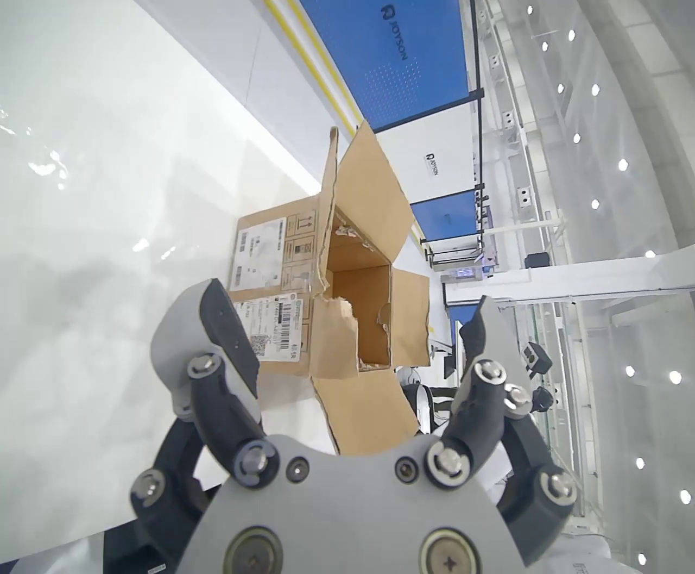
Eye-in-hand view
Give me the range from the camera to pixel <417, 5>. 1.52 m
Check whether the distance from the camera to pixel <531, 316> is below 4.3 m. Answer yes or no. no
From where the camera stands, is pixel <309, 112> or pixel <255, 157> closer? pixel <255, 157>
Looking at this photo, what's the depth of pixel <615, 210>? 6.03 m
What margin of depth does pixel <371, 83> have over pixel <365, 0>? 0.55 m
